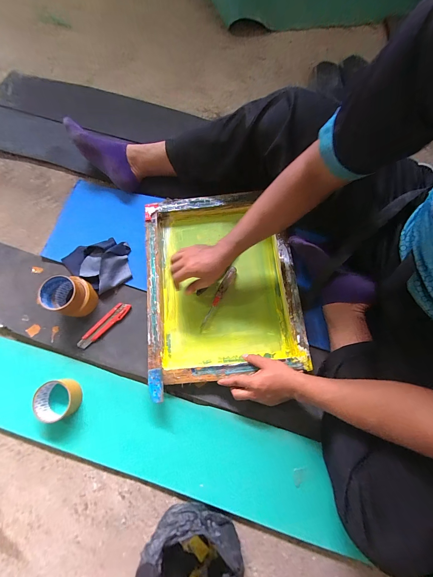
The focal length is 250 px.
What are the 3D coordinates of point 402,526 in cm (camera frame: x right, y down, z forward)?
(26.6, 33.9, 35.7)

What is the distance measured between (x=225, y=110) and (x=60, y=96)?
49.5 cm

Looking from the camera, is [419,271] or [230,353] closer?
[419,271]

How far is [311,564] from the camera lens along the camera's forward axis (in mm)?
484

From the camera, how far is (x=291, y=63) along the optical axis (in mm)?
795

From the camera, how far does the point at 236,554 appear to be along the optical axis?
1.438 ft

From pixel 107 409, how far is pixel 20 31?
1321mm

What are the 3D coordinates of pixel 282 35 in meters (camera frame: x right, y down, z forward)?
(0.213, -0.817, 0.807)

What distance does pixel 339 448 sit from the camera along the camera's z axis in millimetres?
447

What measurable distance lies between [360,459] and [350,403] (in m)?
0.09

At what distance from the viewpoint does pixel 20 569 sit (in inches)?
19.96

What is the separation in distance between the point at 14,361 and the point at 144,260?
39.7 cm

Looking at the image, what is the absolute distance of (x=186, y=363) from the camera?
0.59 meters

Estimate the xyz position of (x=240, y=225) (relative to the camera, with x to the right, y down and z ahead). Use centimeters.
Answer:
(5.0, -13.1, 51.9)

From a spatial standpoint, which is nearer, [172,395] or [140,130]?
[172,395]

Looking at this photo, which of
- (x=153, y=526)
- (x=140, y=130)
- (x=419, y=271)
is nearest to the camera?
(x=419, y=271)

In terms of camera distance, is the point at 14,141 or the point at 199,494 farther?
the point at 14,141

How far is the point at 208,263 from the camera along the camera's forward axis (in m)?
0.53

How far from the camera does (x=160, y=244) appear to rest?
638 mm

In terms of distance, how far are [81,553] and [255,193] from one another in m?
0.88

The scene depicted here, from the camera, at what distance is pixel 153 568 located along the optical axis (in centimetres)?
38.3

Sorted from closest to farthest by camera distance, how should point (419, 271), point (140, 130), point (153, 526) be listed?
1. point (419, 271)
2. point (153, 526)
3. point (140, 130)

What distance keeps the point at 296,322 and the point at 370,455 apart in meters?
0.26
